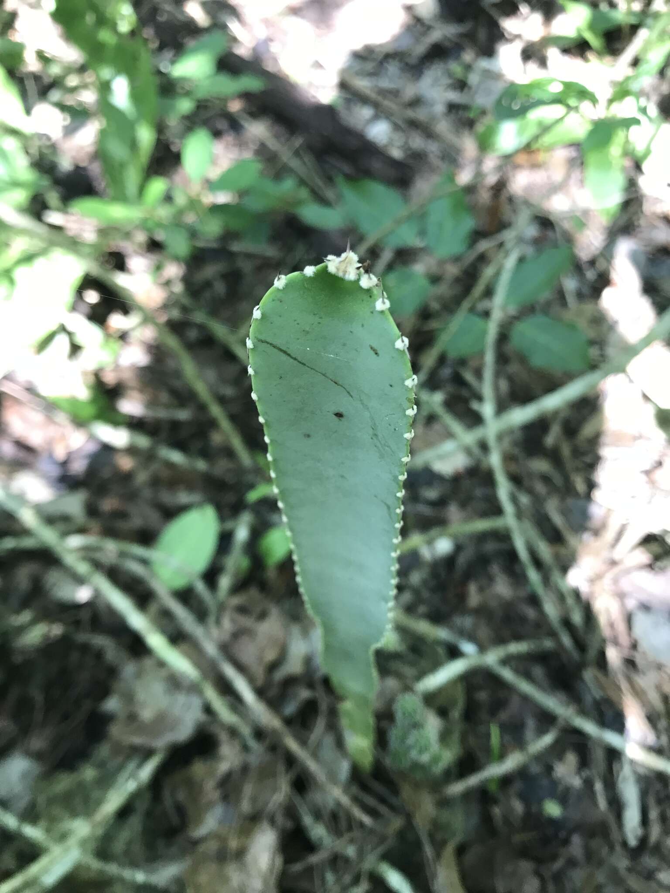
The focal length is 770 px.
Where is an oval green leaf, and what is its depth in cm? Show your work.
Location: (187, 547)
Opposite edges: (164, 585), (210, 505)
Apparent span = √((210 - 164)² + (585 - 505)²) = 92 px
True span ≈ 6.0 cm
Distance from the camera = focal length · true span / apparent span = 770 · 6.0 / 92 = 50.2 cm
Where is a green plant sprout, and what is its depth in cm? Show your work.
Location: (340, 461)
Opposite edges: (322, 265), (364, 765)
Apparent span = √((364 - 322)² + (765 - 265)²) = 502 px
True span ≈ 17.8 cm
Distance from the camera = focal length · true span / apparent span = 770 · 17.8 / 502 = 27.3 cm
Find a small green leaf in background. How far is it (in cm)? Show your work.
Location: (533, 131)
Opposite edges: (478, 139), (589, 121)
Apparent span = √((589 - 478)² + (139 - 121)²) = 112 px
True span ≈ 6.5 cm
Distance from the camera = focal length · true span / apparent span = 770 · 6.5 / 112 = 44.7 cm
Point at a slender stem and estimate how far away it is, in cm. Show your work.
Location: (499, 462)
Opposite edges: (507, 259), (571, 656)
Apparent span = √((571 - 507)² + (656 - 259)²) = 402 px
True span ≈ 27.4 cm
Distance from the camera = focal length · true span / apparent span = 770 · 27.4 / 402 = 52.5 cm
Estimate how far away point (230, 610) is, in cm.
49.6
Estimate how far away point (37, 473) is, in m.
0.555
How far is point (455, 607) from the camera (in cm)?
50.1
